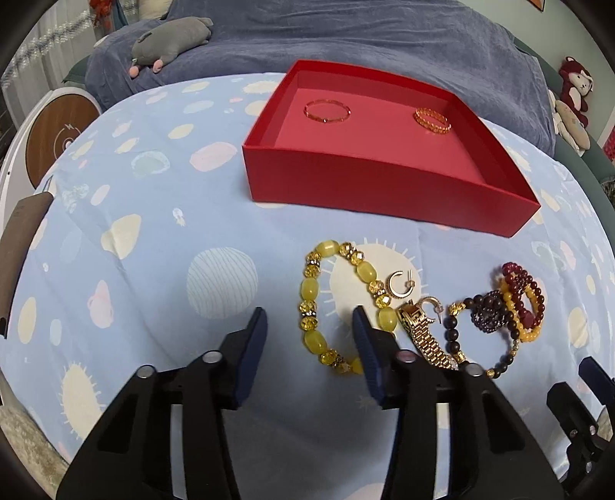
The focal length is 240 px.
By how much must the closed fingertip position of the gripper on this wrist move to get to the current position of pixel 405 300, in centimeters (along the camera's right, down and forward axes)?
(6.1, -0.3, 0.7)

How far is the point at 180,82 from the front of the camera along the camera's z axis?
345 millimetres

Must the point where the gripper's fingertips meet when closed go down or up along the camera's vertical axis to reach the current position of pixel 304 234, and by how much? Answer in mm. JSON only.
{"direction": "up", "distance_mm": 45}

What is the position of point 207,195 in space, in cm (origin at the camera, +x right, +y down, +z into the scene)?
(-8.0, -4.3, 17.3)

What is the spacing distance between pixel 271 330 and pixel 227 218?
0.086 m

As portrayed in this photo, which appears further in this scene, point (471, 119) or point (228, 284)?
point (471, 119)

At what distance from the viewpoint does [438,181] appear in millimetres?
131

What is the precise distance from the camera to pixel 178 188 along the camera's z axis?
0.177 metres

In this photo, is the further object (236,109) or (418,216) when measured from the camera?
(236,109)

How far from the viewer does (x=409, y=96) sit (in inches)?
10.85

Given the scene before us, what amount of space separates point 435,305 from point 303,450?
0.118 m

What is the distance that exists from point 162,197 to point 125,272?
7.2cm

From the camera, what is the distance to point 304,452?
0.293ft

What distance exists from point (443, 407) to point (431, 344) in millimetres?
43

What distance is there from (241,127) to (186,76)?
74.7cm

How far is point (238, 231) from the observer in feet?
0.515

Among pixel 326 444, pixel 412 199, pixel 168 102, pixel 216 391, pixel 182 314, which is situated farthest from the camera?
pixel 168 102

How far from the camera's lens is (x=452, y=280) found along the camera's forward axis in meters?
0.145

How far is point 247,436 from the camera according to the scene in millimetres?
92

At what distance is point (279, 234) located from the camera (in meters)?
0.158

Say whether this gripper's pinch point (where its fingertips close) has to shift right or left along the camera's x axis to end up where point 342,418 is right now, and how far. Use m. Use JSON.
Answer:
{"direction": "right", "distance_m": 0.018}

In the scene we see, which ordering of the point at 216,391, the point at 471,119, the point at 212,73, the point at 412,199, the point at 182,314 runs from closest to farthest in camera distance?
the point at 216,391 → the point at 182,314 → the point at 412,199 → the point at 471,119 → the point at 212,73

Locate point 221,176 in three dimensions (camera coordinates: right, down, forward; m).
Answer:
(-0.073, -0.063, 0.186)

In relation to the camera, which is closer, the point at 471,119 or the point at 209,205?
the point at 209,205

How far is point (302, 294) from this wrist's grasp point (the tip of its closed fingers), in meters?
0.011

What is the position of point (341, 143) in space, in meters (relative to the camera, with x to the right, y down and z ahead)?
(0.033, -0.105, 0.217)

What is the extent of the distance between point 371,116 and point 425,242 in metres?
0.188
